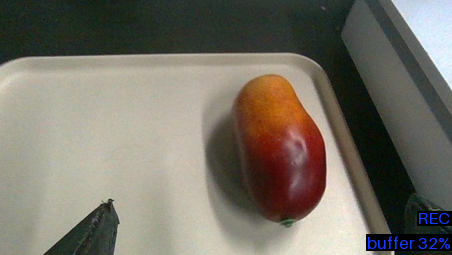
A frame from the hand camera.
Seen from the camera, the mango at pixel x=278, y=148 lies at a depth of 22.1 centimeters.
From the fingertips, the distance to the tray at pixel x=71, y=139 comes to 22.3 centimeters.
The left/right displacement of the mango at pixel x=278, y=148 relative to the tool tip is 2.4 centimeters right.
